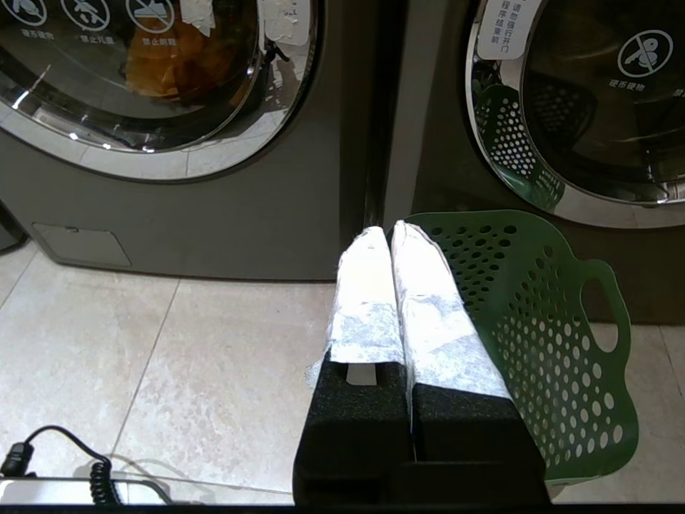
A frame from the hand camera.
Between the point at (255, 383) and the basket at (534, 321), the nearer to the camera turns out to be the basket at (534, 321).
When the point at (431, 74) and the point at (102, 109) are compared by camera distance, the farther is the point at (102, 109).
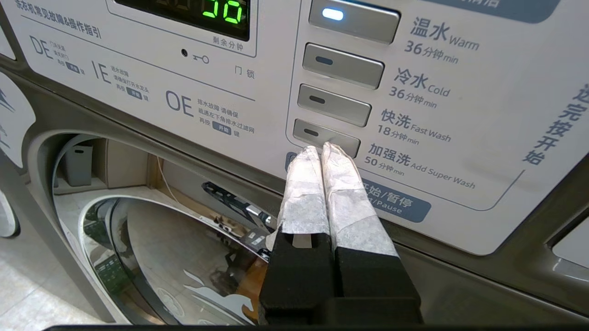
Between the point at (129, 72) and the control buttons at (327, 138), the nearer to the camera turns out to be the control buttons at (327, 138).
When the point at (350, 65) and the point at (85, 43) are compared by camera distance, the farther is the point at (85, 43).
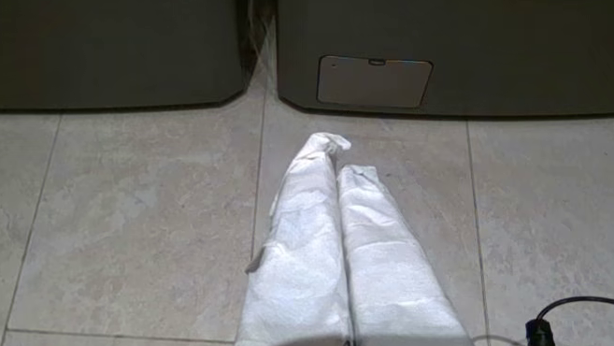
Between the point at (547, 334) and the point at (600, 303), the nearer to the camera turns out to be the point at (547, 334).
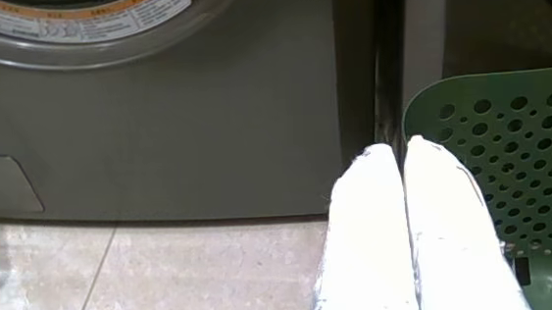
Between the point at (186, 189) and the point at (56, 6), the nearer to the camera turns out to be the point at (56, 6).
